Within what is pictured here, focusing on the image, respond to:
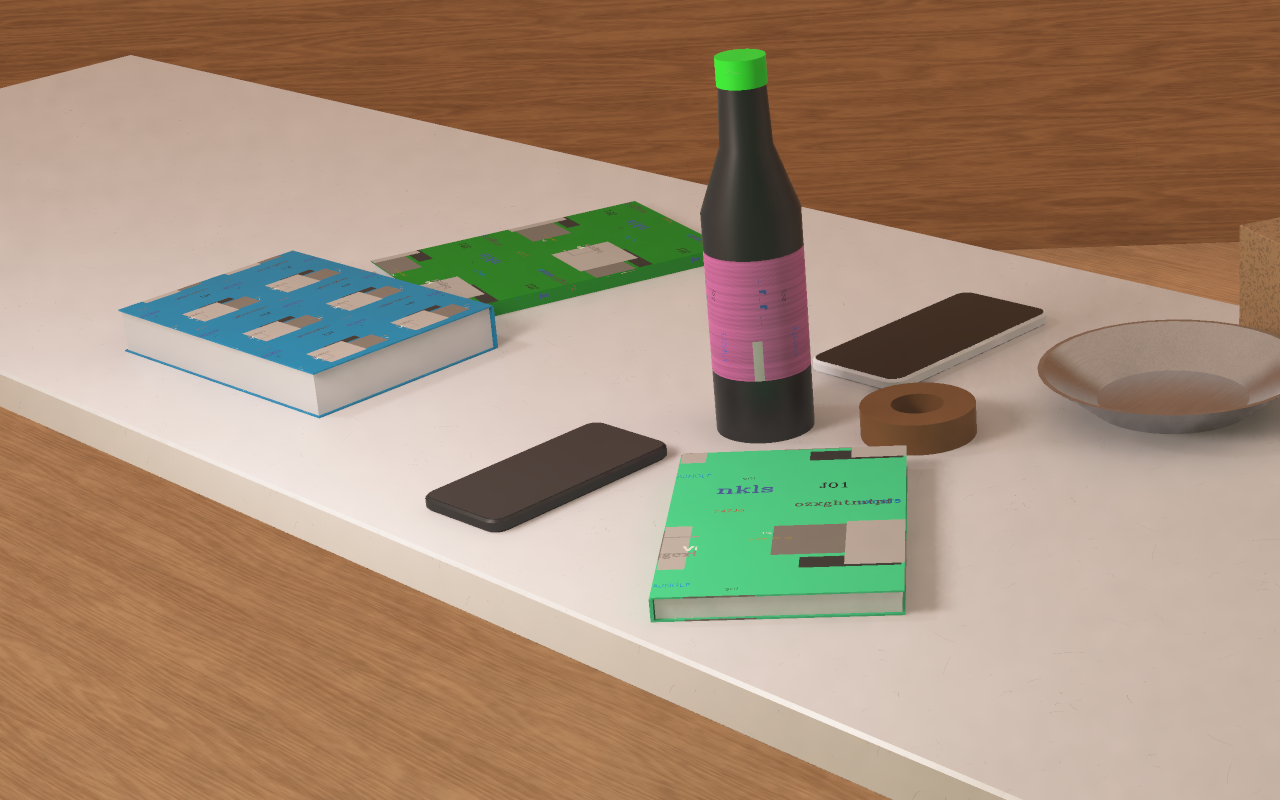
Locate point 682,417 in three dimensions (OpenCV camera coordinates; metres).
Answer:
(0.026, 0.011, 1.579)

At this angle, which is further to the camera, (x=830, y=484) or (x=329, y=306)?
(x=329, y=306)

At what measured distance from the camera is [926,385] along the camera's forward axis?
60.75 inches

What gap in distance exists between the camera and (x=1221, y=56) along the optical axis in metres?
4.194

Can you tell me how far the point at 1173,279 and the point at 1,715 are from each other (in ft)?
6.745

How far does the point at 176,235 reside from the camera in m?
2.036

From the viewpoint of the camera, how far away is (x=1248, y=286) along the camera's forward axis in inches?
63.22

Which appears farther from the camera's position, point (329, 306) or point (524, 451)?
point (329, 306)

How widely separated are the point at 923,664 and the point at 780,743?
0.081m

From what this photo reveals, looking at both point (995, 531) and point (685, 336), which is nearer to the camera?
point (995, 531)

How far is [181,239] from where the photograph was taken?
202.4cm

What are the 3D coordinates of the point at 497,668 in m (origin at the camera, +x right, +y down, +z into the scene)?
(-0.171, 0.323, 3.062)

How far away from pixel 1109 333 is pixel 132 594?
2024 mm

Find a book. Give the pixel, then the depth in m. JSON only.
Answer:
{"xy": [553, 258], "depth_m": 1.866}

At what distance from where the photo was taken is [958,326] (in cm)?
166.6

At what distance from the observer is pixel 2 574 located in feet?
11.296

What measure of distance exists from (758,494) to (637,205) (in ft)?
1.936

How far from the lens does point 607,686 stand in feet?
9.825
